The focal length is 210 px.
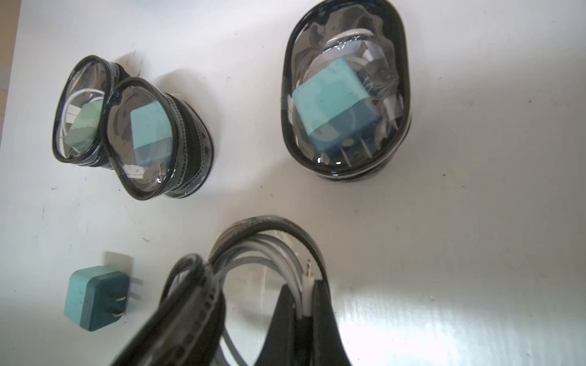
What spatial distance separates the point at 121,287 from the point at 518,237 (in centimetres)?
31.2

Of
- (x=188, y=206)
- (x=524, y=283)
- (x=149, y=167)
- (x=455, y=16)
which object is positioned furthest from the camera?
(x=188, y=206)

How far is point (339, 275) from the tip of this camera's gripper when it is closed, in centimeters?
5.4

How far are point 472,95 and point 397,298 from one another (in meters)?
0.127

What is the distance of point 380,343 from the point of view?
0.421ft

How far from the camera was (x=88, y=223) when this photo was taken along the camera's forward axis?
0.771ft

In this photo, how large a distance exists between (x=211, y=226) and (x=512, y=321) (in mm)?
205

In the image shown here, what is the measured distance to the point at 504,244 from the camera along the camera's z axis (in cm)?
11.4

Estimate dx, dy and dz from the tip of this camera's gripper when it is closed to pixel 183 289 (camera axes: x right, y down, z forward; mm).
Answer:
(-43, -13, -19)

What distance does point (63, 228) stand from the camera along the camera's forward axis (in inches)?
9.82

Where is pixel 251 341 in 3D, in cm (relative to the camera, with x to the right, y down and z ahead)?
(-3.5, 11.5, 15.6)

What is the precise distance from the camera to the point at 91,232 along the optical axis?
0.231m

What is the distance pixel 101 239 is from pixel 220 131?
0.593 feet

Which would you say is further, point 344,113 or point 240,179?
point 240,179

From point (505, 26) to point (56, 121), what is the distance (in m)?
0.393

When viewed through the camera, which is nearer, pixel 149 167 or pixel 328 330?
pixel 328 330

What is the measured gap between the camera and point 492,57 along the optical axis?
0.126 m

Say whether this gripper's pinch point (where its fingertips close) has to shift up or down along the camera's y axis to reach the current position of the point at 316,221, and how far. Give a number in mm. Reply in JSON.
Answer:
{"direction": "up", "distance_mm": 22}

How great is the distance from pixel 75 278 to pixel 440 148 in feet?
1.058

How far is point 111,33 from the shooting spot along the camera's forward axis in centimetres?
26.7

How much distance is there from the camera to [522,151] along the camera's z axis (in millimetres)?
116

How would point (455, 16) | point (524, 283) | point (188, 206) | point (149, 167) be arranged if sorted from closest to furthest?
1. point (524, 283)
2. point (455, 16)
3. point (149, 167)
4. point (188, 206)

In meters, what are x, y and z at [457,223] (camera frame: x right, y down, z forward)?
(0.095, 0.025, 0.122)

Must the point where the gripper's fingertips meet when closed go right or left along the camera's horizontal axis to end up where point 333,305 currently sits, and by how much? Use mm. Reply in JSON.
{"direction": "right", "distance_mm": 24}

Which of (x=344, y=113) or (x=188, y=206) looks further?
(x=188, y=206)

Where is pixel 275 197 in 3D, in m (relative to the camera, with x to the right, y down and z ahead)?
(-0.017, 0.014, 0.161)

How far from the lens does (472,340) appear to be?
0.114 m
